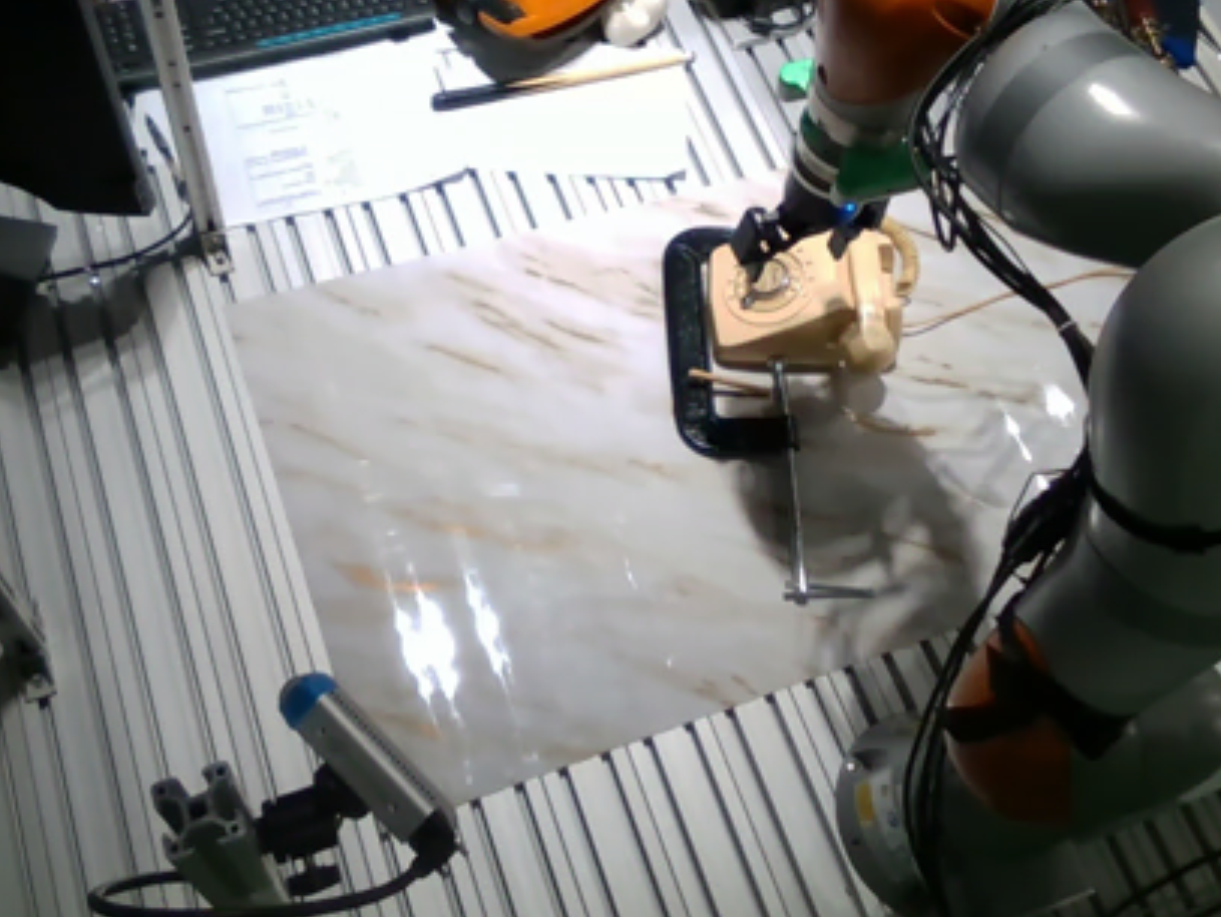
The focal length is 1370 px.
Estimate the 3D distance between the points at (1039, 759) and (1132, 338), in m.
0.345
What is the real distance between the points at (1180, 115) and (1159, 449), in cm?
21.4
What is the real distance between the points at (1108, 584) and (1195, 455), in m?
0.161
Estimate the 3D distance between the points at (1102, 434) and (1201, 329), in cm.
10.3
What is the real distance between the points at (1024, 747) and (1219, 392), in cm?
33.6
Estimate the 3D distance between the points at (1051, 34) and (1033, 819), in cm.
54.0
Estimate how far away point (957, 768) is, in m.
0.985
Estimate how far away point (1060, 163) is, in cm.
83.5
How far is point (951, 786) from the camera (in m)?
0.996
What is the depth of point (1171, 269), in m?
0.731
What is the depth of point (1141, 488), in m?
0.787
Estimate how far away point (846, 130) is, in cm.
109.5
